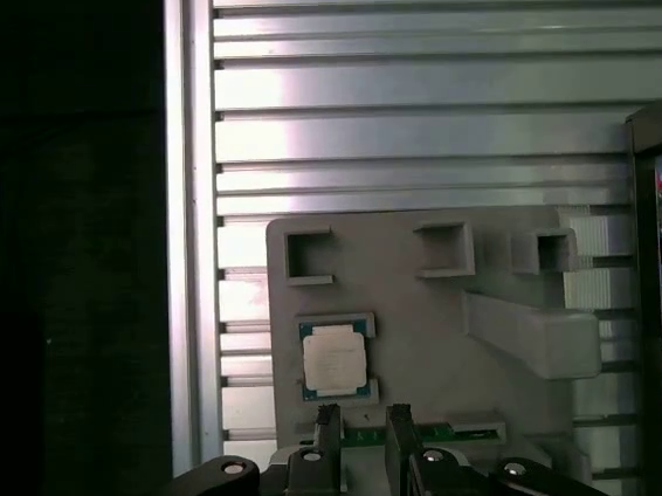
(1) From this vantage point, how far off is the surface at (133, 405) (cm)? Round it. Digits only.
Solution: 117
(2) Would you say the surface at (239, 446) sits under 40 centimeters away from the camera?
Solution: yes
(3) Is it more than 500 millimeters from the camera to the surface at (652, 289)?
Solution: no
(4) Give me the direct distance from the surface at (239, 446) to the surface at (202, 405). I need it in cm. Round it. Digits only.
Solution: 4
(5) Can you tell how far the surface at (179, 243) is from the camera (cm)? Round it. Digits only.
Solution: 35
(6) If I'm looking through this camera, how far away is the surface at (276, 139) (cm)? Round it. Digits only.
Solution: 35
